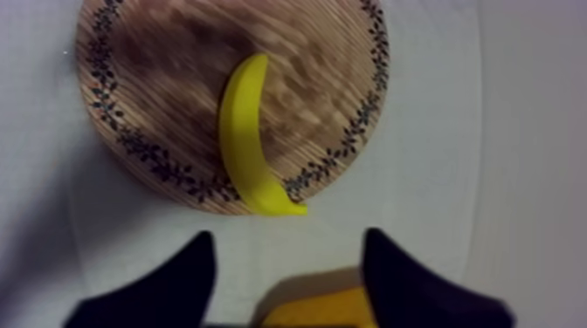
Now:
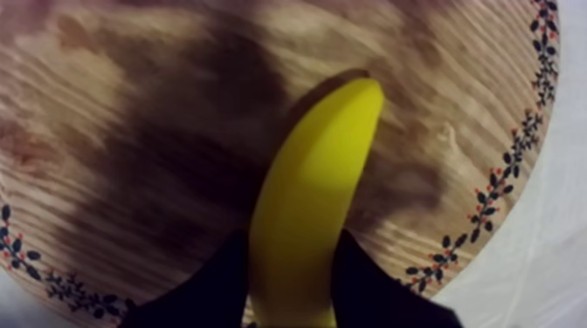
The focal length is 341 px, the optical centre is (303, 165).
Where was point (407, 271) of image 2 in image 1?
[309, 164]
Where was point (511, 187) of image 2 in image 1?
[364, 130]
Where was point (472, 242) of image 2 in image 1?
[344, 156]
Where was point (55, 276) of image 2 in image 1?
[127, 128]
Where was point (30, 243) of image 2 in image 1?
[120, 106]
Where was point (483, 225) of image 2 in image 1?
[349, 148]
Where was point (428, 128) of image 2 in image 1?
[317, 90]
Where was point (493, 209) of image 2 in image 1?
[355, 140]
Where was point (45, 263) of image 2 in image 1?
[125, 120]
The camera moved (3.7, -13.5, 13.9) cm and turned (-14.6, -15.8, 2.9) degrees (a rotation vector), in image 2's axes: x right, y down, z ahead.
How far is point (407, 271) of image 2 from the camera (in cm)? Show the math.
Same point in image 1: (309, 164)
Lens distortion: too large to triangulate
Depth ≈ 15.8 cm
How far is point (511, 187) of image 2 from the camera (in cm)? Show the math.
Same point in image 1: (364, 130)
Lens distortion: too large to triangulate
Depth ≈ 15.5 cm
